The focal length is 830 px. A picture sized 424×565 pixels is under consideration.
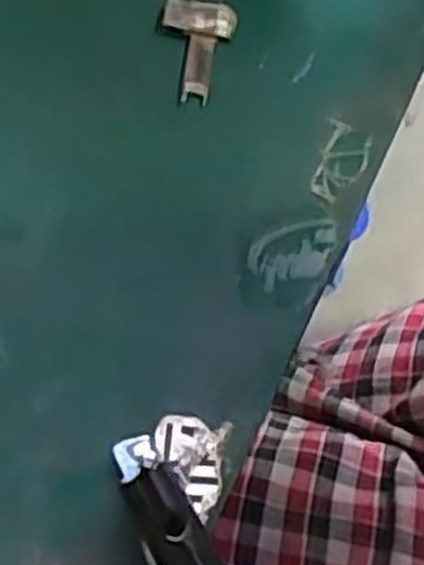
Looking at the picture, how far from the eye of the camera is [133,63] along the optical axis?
28.9 cm

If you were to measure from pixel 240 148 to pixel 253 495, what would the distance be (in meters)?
0.169

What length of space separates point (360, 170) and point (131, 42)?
0.308ft

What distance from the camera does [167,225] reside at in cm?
27.4

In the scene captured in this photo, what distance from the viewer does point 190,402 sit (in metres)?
0.261

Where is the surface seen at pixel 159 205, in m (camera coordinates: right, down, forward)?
(-0.017, -0.026, 0.276)

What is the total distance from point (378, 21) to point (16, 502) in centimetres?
19.8

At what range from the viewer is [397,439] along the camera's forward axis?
0.403 metres

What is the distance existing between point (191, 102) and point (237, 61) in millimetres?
23

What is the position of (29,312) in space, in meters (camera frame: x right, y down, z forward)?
(-0.056, 0.009, 0.266)

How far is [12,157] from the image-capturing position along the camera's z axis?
282 millimetres

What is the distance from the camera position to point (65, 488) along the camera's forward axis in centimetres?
25.9

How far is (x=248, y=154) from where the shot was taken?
0.279 meters

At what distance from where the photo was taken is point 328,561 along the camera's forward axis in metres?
0.362

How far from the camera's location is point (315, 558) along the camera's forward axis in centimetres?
36.1

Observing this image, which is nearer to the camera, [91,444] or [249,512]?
[91,444]

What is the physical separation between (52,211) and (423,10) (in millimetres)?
148

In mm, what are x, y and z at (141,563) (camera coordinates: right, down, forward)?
(-19, 79, 249)

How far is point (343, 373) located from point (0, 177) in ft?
0.749
